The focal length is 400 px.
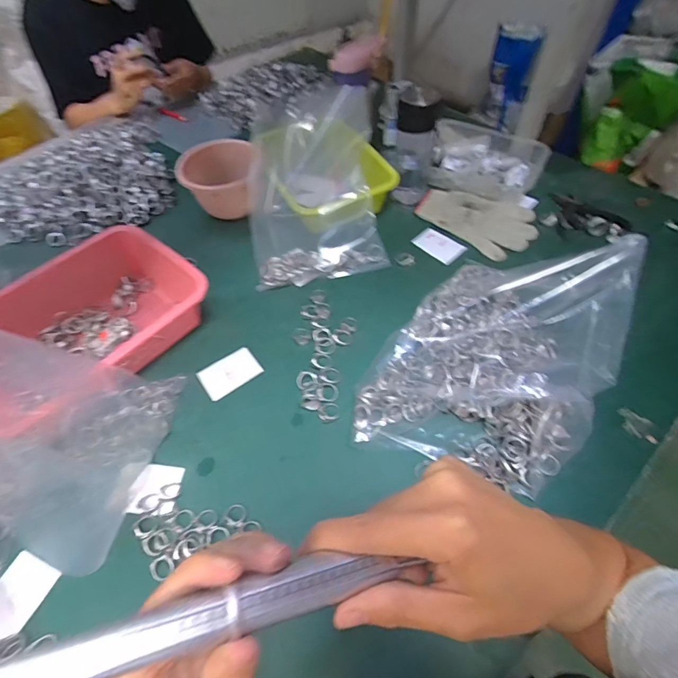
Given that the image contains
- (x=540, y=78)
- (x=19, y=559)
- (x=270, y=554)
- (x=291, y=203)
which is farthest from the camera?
(x=540, y=78)

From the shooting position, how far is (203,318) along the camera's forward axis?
0.604 metres

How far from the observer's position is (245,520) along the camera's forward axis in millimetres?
431

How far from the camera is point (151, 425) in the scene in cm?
48.9

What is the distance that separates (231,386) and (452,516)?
41.4 cm

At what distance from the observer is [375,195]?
0.712 metres

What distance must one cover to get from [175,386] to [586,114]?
2.022 metres

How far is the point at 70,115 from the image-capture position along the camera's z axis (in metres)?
1.026

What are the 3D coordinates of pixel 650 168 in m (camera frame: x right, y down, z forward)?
(1.273, -0.699, 1.621)

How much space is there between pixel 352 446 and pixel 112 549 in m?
0.278

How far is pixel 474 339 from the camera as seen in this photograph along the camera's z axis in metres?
0.519

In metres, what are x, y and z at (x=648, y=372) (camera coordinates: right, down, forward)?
(0.508, 0.054, 0.651)

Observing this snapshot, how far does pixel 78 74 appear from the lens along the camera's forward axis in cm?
100.4

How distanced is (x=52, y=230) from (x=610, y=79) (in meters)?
2.138

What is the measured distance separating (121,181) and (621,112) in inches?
78.36

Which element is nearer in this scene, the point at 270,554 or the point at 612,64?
the point at 270,554

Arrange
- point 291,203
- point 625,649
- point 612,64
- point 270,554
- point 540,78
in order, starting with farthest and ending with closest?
point 612,64 → point 540,78 → point 291,203 → point 625,649 → point 270,554

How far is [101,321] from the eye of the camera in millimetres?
597

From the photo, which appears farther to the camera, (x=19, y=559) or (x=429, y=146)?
(x=429, y=146)

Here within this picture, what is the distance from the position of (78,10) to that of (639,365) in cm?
140.0

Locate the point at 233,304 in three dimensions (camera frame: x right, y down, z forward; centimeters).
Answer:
(-16.5, -5.3, 61.9)

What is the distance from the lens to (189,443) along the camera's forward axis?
1.596 feet
